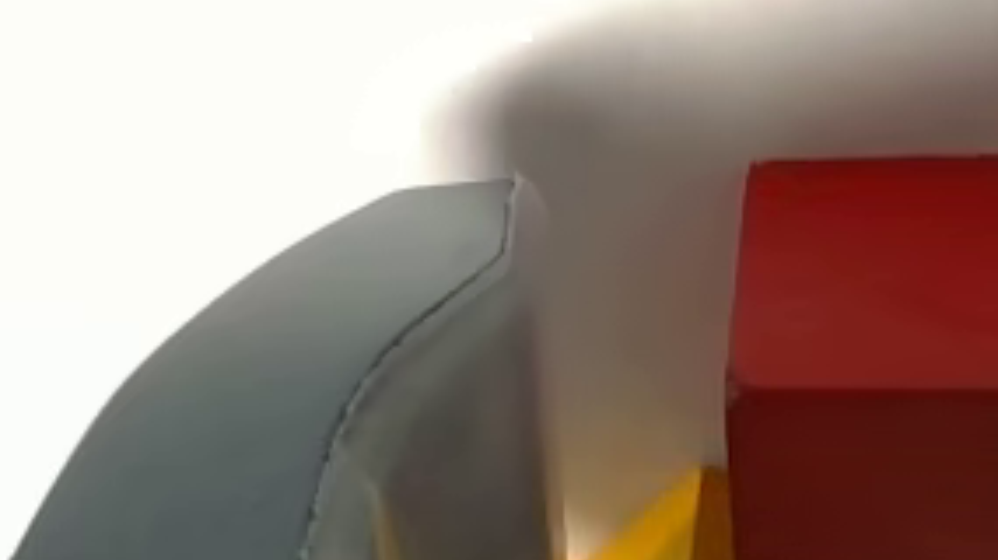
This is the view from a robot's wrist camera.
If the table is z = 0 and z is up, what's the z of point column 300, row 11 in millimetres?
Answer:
0 mm
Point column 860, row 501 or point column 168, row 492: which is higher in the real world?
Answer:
point column 168, row 492
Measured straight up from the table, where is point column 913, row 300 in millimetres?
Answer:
27 mm
